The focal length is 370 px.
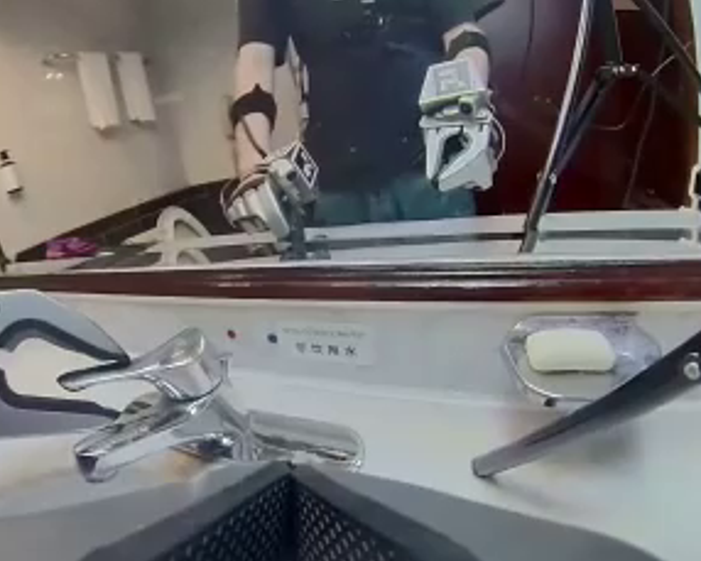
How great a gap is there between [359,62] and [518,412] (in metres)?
0.77

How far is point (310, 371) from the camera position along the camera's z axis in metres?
0.37

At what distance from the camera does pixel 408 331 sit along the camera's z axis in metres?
0.32

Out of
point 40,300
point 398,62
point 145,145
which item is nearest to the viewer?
point 40,300

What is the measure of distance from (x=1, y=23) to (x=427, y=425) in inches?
74.99

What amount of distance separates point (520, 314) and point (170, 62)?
2113mm

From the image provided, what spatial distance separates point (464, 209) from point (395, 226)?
176 millimetres

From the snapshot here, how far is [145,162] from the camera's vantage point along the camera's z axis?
1.65m

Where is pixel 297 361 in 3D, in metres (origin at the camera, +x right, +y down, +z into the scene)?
(-0.053, 0.084, 0.374)

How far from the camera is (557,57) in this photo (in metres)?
1.01

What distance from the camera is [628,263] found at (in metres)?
0.24

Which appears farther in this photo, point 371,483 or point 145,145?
point 145,145

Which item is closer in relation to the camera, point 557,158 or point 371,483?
point 371,483

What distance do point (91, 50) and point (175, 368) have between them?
1.85 meters

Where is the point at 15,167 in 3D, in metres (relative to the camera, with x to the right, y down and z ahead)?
(-1.264, -0.437, 1.039)

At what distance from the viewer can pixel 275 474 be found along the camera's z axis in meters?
0.10

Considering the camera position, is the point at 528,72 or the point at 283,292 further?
the point at 528,72

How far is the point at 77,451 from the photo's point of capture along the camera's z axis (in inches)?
7.34

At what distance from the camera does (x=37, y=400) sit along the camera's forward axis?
7.71 inches

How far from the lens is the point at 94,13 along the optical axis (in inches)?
49.81

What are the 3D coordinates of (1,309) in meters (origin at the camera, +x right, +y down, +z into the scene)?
(-0.229, 0.021, 0.181)

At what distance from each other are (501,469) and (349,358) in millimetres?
168

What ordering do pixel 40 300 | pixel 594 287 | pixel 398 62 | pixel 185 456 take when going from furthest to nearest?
pixel 398 62
pixel 185 456
pixel 594 287
pixel 40 300
